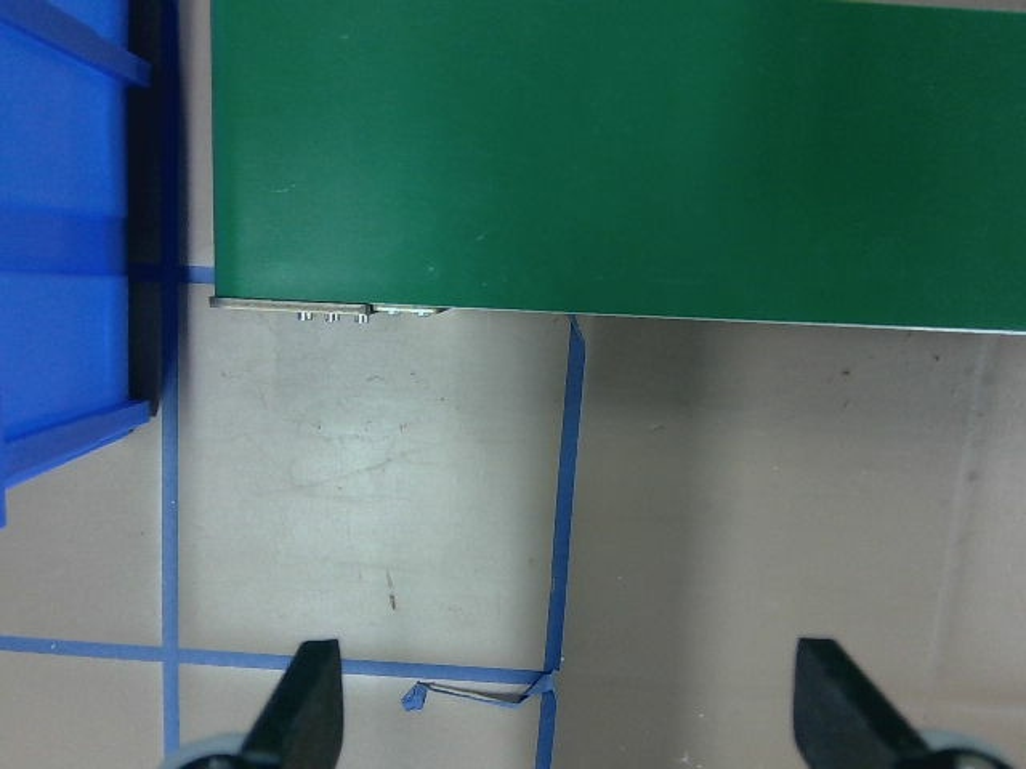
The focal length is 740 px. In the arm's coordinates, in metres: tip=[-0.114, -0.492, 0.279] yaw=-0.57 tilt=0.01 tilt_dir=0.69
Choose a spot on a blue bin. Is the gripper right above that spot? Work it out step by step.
Blue bin: at (69, 68)
Spot straight below the gripper: (539, 434)
Error right in the image ~ -0.223 m
Error up in the image ~ 0.196 m
Image right, in the arm's axes = (cos(yaw), sin(yaw)) = (cos(-0.57), sin(-0.57)) = (0.842, -0.540)
Image up, in the arm's axes = (-sin(yaw), cos(yaw)) = (0.540, 0.842)
Move = error right * image right + error up * image up = -0.223 * (0.842, -0.540) + 0.196 * (0.540, 0.842) = (-0.082, 0.285) m
Target = tip + move = (-0.114, -0.492) + (-0.082, 0.285) = (-0.196, -0.207) m
Distance to move = sqrt((-0.082)**2 + 0.285**2) = 0.297 m
Lined up (within 0.02 m)? 0.297 >= 0.02, so no
